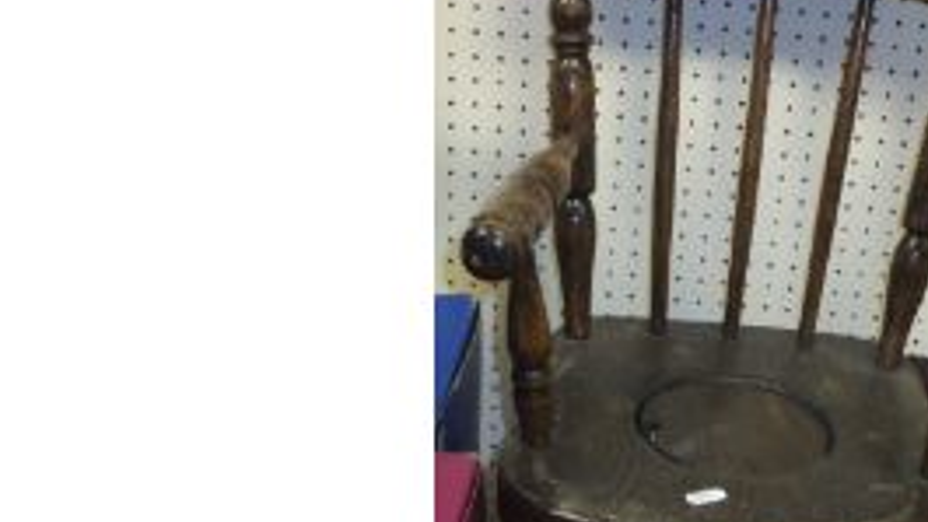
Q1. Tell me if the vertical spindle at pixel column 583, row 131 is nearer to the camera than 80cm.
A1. No.

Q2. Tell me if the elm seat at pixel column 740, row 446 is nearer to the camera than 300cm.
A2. Yes.

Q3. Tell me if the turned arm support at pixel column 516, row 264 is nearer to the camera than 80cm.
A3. No.

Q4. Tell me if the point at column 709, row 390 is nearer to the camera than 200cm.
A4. Yes.

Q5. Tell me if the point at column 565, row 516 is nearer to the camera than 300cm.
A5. Yes.

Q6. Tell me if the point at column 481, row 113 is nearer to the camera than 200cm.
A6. Yes.

